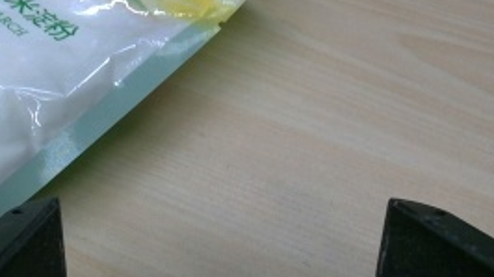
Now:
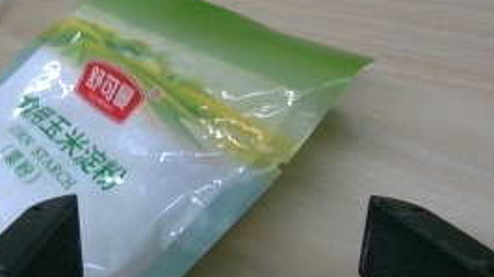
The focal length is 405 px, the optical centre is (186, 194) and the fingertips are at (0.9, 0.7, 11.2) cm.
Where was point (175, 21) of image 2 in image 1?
out of view
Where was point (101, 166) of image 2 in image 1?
[52, 23]
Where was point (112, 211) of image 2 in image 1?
[66, 54]
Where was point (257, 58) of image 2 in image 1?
out of view
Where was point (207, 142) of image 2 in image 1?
[155, 7]
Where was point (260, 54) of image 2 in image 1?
out of view
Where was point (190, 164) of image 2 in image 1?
[139, 23]
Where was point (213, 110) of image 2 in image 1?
out of view
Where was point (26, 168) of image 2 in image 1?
out of view
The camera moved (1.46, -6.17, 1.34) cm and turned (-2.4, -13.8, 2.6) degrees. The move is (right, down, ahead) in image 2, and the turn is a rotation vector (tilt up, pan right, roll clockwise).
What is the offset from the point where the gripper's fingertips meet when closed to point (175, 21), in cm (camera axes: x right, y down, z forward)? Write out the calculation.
Match in image 1: out of view, so can't triangulate
Depth by eye ≈ 16.4 cm
Right of the camera = (x - centre x) × depth / focal length = (175 - 186) × 16.4 / 405 = -0.4 cm
Down from the camera = (y - centre y) × depth / focal length = (21 - 194) × 16.4 / 405 = -7.0 cm
Offset = (right, down, depth) - fingertips = (-0.4, -7.0, 16.4) - (0.9, 0.7, 11.2) = (-1.3, -7.7, 5.2) cm
Would the fingertips close on that exact spot? no
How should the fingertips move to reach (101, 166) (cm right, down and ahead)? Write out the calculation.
Match in image 1: (52, 23)
Lens distortion: small
Corrected for the turn = (52, 23) rotated by (2.4, 13.8, -2.6) degrees = (145, 16)
Disparity in y = 16 - 166 = -150 px
Pixels from centre = 16 - 194 = -178 px
Depth = (focal length × move down - pixels from centre × move ahead) / disparity = (405 × (-6.17) - (-178) × 1.34) / (-150) = (-2498.85 - (-238.52)) / (-150) = -2260.33 / (-150) = 15.1 cm
Right of the camera = (x - centre x) × depth / focal length = (101 - 186) × 15.1 / 405 = -3.2 cm
Down from the camera = (y - centre y) × depth / focal length = (166 - 194) × 15.1 / 405 = -1.0 cm
Offset = (right, down, depth) - fingertips = (-3.2, -1.0, 15.1) - (0.9, 0.7, 11.2) = (-4.1, -1.7, 3.9) cm
Would the fingertips close on that exact spot? no
